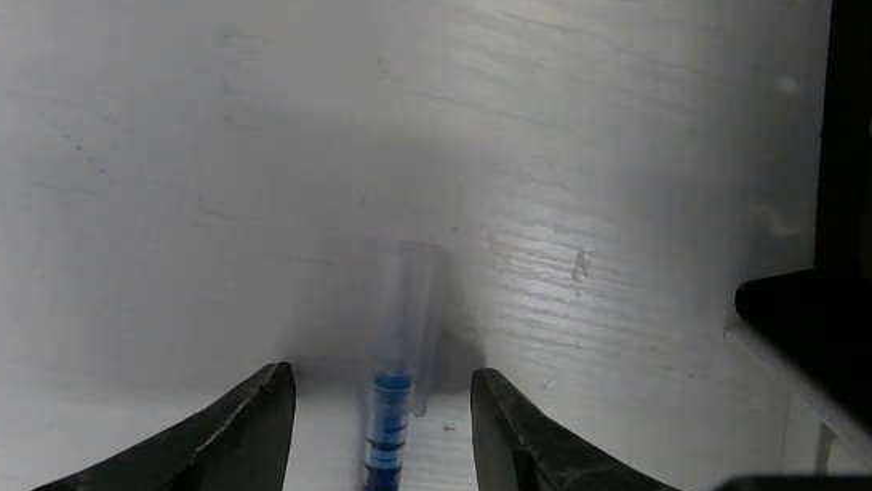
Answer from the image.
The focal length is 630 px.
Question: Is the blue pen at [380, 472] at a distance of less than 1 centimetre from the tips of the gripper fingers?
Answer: nope

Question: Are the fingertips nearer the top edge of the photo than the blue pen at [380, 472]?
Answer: yep

